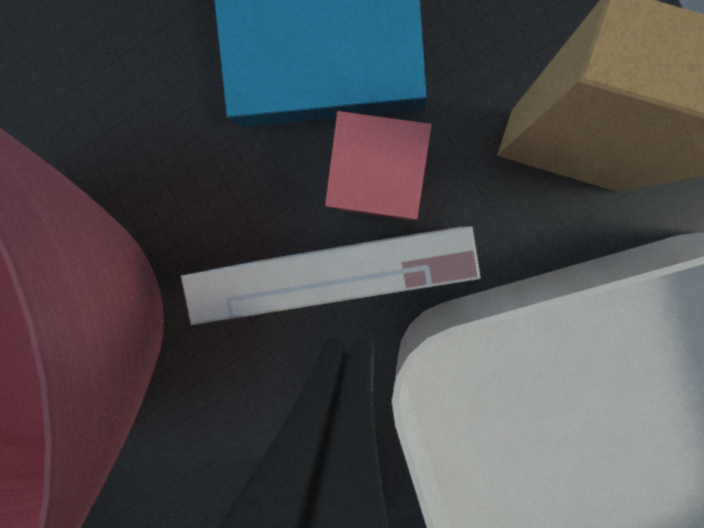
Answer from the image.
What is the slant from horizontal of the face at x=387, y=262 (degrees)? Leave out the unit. 0
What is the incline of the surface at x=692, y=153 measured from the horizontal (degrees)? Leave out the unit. 90
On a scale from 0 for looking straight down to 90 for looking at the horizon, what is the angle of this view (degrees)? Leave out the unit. 10
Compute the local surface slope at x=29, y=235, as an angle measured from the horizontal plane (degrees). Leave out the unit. 77
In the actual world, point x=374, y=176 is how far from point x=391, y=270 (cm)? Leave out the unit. 5
